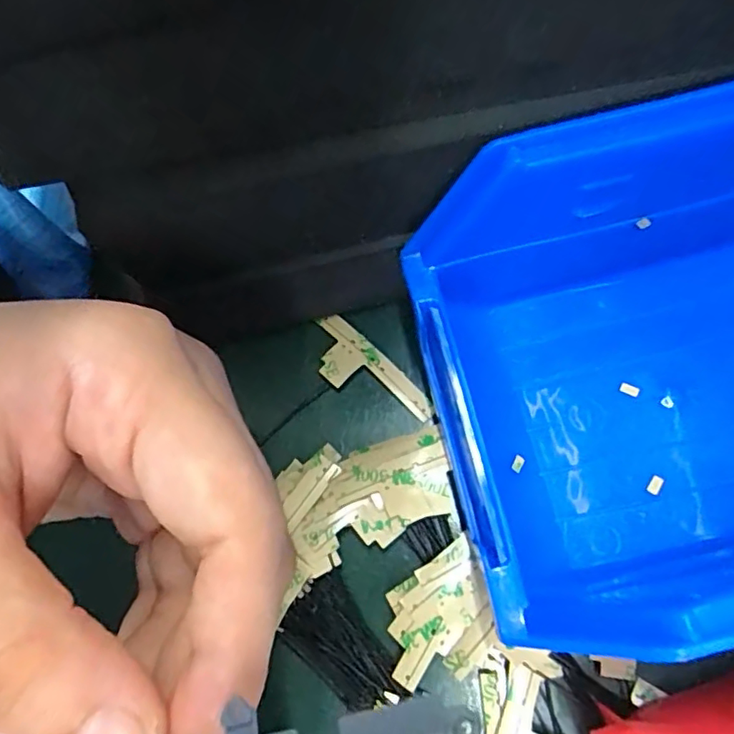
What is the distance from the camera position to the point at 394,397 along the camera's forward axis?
0.187m

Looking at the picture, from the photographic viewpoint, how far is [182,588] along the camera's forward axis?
0.414ft

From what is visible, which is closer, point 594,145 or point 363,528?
point 594,145

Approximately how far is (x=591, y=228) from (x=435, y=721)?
14.2 cm

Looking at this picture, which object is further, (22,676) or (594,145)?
(594,145)

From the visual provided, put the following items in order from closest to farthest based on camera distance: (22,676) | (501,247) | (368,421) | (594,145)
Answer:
(22,676), (594,145), (501,247), (368,421)

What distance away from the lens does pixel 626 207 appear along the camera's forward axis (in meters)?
0.150

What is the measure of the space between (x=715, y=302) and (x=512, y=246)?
0.251 ft

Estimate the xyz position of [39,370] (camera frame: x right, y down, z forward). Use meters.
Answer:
(-0.060, 0.001, 0.104)

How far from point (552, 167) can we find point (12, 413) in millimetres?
124

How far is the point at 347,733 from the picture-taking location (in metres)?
0.158

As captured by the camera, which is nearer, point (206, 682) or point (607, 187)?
point (206, 682)

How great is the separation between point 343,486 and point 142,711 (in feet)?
0.289

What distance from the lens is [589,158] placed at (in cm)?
13.2

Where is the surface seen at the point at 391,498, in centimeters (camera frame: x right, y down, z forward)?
(0.7, 3.9, 17.1)

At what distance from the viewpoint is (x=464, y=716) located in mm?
157

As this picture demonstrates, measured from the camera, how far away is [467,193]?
0.463ft

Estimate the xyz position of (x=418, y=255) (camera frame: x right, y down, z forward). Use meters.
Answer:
(0.014, -0.031, 0.160)

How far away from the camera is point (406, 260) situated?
0.531 feet

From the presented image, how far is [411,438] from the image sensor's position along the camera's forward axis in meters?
0.179

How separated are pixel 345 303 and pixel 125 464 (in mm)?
105

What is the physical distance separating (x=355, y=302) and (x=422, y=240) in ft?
0.143

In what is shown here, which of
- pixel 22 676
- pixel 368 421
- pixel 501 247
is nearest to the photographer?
pixel 22 676
